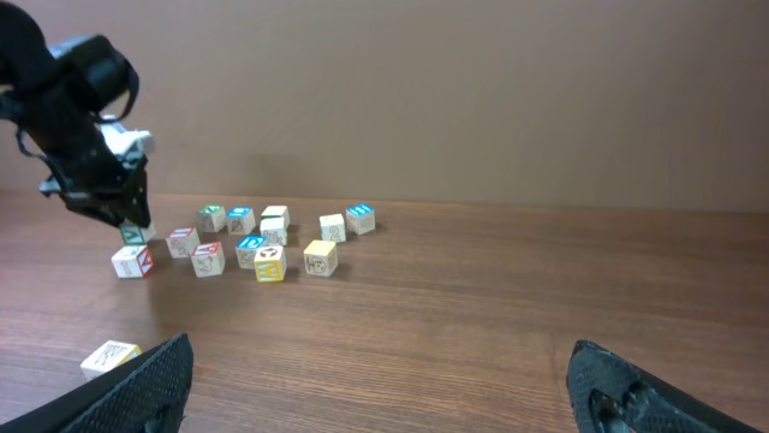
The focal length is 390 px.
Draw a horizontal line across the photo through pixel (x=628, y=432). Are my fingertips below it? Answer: No.
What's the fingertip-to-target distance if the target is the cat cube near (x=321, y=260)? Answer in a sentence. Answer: I estimate 36.0 cm.
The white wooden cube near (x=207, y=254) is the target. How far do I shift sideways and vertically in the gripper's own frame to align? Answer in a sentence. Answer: Go 20.7 cm left and 16.1 cm down.
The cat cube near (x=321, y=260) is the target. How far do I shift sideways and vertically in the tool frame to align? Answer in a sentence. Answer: The gripper should go 7.0 cm left and 16.1 cm down.
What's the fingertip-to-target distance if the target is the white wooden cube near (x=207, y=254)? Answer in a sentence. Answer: I estimate 41.8 cm.
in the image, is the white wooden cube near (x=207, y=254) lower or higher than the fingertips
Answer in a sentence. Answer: In the image, the white wooden cube near (x=207, y=254) appears higher than the fingertips.
